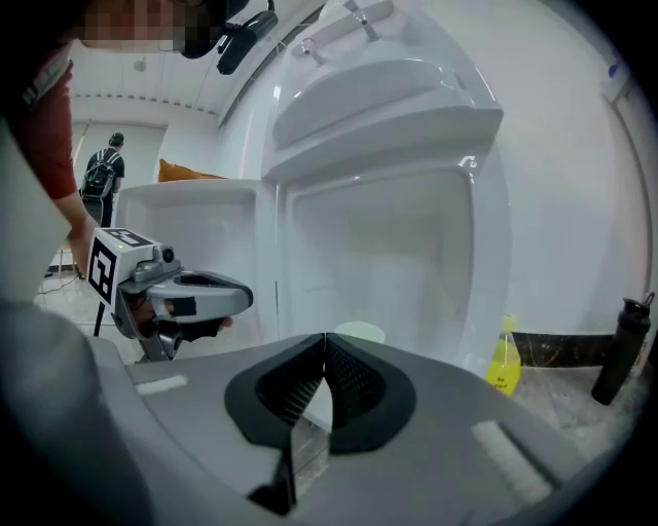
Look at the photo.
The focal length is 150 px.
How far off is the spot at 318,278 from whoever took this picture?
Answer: Close to 27.9 cm.
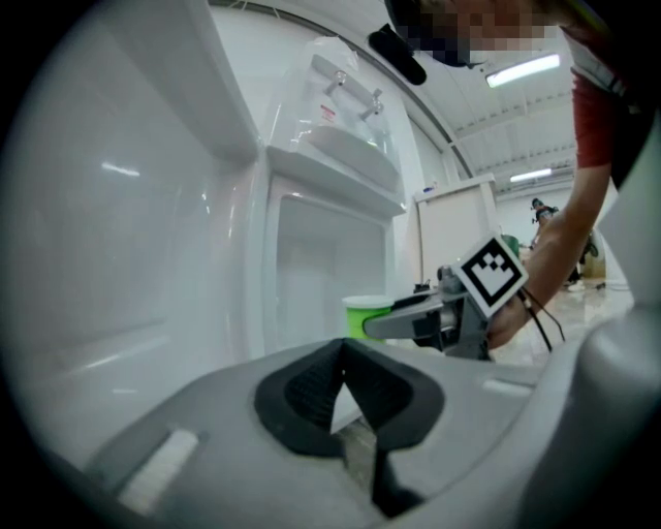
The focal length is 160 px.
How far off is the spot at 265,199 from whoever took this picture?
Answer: Close to 15.8 cm.
